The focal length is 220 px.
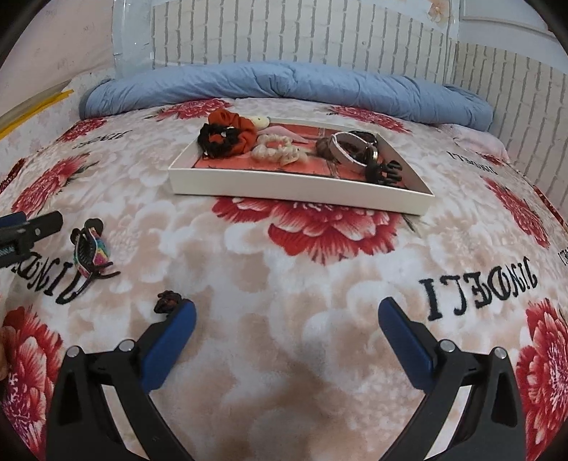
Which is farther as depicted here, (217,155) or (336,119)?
(336,119)

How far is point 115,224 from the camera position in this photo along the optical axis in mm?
203

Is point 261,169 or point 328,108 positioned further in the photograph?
point 328,108

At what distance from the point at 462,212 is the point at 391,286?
0.229 metres

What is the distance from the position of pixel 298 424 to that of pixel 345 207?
0.231m

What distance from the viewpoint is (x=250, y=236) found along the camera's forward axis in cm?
20.8

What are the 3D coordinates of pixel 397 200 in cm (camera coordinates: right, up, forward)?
(13.7, 3.7, 24.4)

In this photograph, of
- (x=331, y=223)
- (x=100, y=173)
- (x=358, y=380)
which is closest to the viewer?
(x=358, y=380)

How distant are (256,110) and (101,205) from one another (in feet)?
1.610

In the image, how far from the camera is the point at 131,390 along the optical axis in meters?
0.041

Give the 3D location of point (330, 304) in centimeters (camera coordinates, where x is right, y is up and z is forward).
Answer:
(3.6, -5.6, 16.2)

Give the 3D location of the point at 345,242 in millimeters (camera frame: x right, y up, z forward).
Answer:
(60, -12, 213)

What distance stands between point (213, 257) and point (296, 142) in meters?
0.281

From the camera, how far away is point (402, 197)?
24.1 centimetres

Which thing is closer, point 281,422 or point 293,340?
point 281,422

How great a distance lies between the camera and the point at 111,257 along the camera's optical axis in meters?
0.172

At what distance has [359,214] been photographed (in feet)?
0.836

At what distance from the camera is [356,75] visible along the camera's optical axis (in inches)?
28.25

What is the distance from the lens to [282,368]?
0.403 ft

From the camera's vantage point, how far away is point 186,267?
0.177m

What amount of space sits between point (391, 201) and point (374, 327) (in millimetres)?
159

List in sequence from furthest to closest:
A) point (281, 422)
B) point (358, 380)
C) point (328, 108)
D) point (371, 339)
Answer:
point (328, 108), point (371, 339), point (358, 380), point (281, 422)

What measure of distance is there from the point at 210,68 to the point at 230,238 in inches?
32.86
